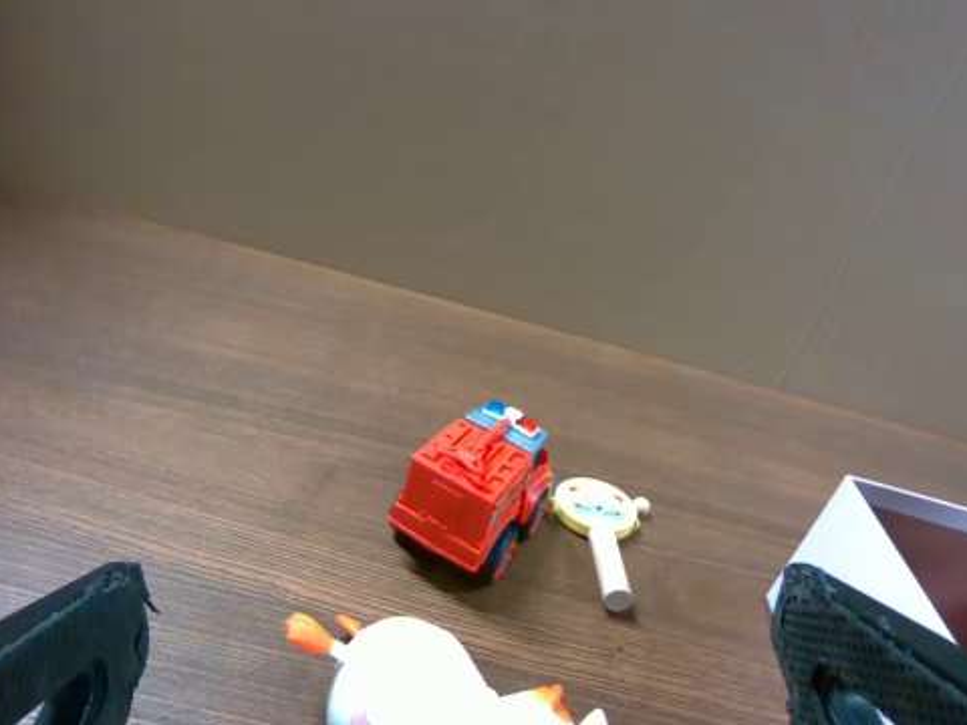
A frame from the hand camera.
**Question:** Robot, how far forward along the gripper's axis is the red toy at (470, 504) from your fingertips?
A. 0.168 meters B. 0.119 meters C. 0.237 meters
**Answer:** A

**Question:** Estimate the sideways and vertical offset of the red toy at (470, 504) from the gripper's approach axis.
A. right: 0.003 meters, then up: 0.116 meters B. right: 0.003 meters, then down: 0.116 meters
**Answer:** B

